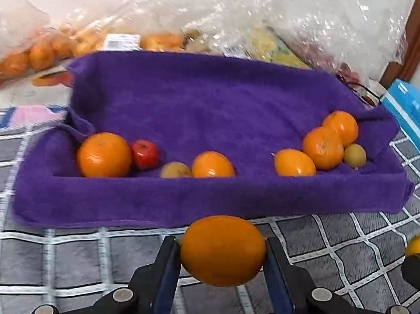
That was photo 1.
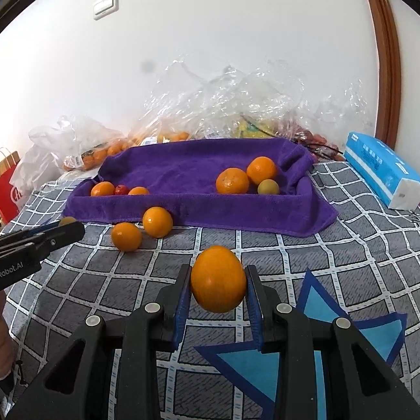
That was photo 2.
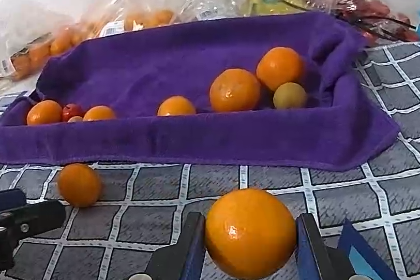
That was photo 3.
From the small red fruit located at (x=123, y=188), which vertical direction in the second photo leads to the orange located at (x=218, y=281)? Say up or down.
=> down
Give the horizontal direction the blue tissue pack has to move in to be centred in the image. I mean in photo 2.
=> left
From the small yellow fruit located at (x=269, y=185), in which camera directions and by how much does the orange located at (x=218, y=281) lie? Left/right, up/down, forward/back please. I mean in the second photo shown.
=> 0.062 metres left, 0.073 metres down, 0.140 metres back
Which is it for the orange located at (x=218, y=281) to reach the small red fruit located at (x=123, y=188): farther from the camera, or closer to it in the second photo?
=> farther
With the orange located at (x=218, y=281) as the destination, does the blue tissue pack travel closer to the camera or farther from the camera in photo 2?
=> closer
